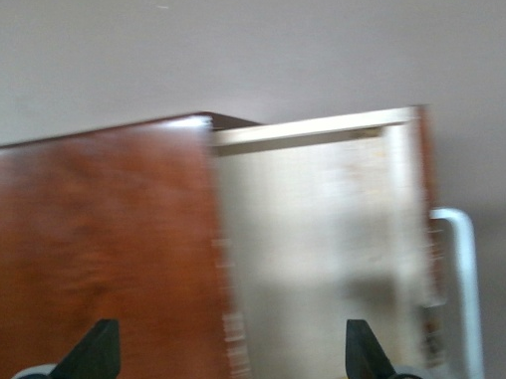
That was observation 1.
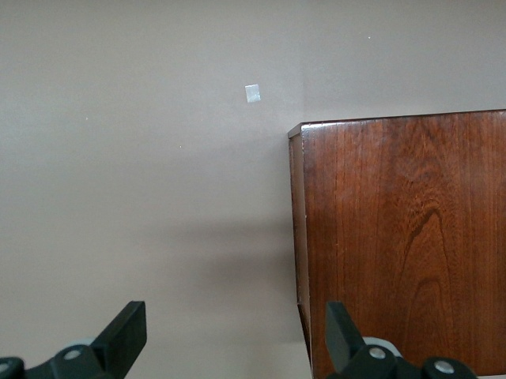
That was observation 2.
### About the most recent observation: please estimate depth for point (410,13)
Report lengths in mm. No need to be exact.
531 millimeters

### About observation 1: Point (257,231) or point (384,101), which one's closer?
point (257,231)

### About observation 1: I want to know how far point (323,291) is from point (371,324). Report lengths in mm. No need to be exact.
52 millimeters

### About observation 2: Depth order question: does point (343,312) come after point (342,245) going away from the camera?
no

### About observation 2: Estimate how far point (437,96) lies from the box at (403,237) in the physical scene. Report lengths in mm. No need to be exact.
324 millimeters

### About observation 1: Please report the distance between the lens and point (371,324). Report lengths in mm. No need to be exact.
338 millimeters

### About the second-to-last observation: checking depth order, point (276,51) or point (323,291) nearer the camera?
point (323,291)

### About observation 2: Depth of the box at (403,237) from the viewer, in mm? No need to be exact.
374 millimeters

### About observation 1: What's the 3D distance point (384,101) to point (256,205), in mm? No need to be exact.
210 millimeters

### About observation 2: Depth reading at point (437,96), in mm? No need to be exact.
550 millimeters

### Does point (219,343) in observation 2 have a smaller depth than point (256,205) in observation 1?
no

